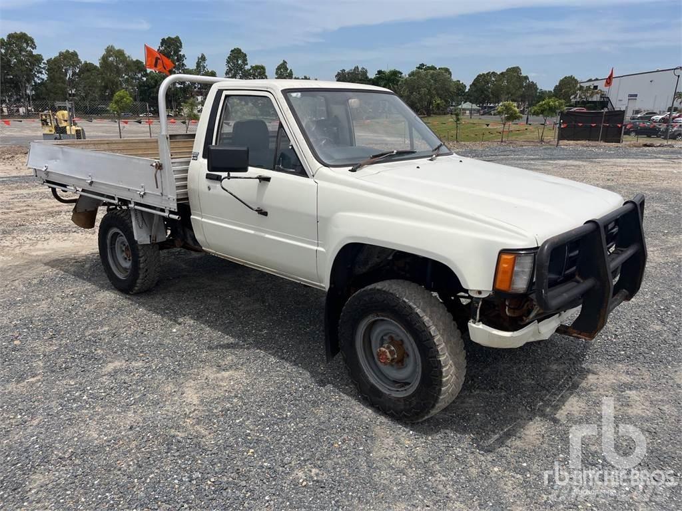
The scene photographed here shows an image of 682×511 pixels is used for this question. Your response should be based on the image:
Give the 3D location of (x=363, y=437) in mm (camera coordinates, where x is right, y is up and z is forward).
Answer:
(139, -1138, 3279)

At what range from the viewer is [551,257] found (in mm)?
3016

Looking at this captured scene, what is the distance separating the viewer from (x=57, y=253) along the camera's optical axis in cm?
727

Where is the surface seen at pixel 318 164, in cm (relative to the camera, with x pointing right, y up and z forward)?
(-16, 65, 373)

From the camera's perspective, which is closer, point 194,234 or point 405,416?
point 405,416

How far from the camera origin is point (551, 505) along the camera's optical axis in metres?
2.72

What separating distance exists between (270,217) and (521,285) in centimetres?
196

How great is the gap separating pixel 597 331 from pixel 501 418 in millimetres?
837

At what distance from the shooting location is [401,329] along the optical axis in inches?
130

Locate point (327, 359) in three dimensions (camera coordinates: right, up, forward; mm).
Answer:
(-102, -777, 3910)

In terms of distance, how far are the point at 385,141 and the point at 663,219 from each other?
7.08 m

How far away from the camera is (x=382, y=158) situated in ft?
12.9

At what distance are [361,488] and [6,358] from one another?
322 cm

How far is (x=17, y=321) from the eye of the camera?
16.4 feet

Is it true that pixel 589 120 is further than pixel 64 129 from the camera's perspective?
Yes

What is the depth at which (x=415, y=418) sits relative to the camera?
331cm

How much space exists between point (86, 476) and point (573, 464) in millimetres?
2764

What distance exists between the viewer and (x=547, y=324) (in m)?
3.16

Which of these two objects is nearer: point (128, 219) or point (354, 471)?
point (354, 471)

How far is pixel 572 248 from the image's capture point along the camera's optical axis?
124 inches

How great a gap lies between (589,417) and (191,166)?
364 centimetres

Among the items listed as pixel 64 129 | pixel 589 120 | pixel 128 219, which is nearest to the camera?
pixel 128 219

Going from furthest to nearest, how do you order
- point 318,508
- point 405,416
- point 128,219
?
point 128,219 → point 405,416 → point 318,508
